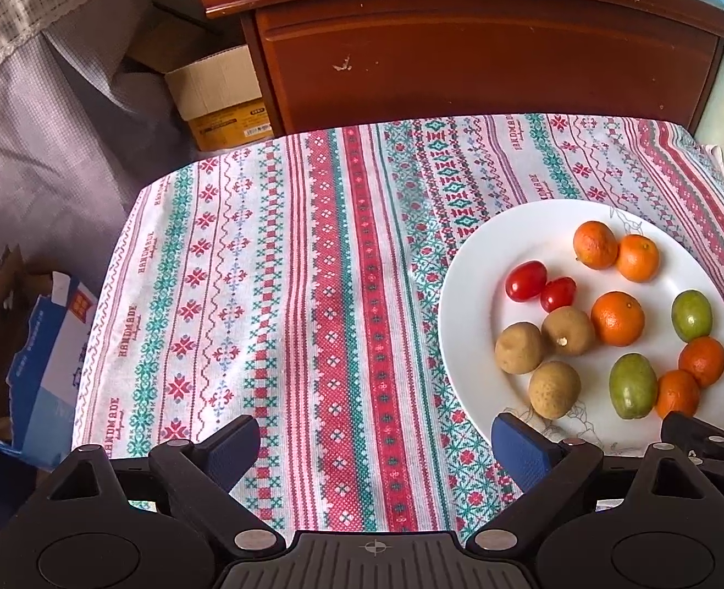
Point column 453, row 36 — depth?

0.274 metres

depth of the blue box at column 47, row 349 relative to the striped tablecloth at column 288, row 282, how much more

0.104 metres

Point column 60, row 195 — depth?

0.396 metres

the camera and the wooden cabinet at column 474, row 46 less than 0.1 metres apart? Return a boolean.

false

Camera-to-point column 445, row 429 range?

0.201 metres

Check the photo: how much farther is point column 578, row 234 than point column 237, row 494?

0.041 metres

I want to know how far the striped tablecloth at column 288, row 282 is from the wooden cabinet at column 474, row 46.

0.237 metres

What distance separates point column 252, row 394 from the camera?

0.218 metres

